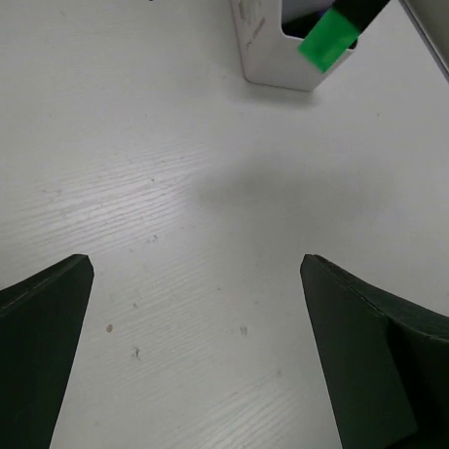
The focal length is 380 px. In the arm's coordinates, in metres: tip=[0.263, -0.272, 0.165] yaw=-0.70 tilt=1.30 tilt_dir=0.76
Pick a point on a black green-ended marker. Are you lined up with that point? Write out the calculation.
Black green-ended marker: pixel (354, 11)
Spot straight below the gripper: (127, 317)
Error right in the image: about 0.098 m
Error up in the image: about 0.168 m
Image right, in the arm's axes = (cos(yaw), sin(yaw)) = (cos(-0.70), sin(-0.70)) = (0.765, -0.644)
Image up, in the arm's axes = (-sin(yaw), cos(yaw)) = (0.644, 0.765)
Move = error right * image right + error up * image up = 0.098 * (0.765, -0.644) + 0.168 * (0.644, 0.765) = (0.183, 0.065) m
Target = tip + move = (0.263, -0.272) + (0.183, 0.065) = (0.446, -0.207) m
Distance to move = sqrt(0.183^2 + 0.065^2) = 0.194 m
Lined up (within 0.02 m)? 0.194 >= 0.02, so no
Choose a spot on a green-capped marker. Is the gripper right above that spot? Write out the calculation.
Green-capped marker: pixel (334, 34)
Spot straight below the gripper: (127, 317)
Error right in the image: about 0.092 m
Error up in the image: about 0.159 m
Image right, in the arm's axes = (cos(yaw), sin(yaw)) = (cos(-0.70), sin(-0.70)) = (0.765, -0.644)
Image up, in the arm's axes = (-sin(yaw), cos(yaw)) = (0.644, 0.765)
Move = error right * image right + error up * image up = 0.092 * (0.765, -0.644) + 0.159 * (0.644, 0.765) = (0.173, 0.062) m
Target = tip + move = (0.263, -0.272) + (0.173, 0.062) = (0.436, -0.210) m
Distance to move = sqrt(0.173^2 + 0.062^2) = 0.184 m
Lined up (within 0.02 m)? 0.184 >= 0.02, so no
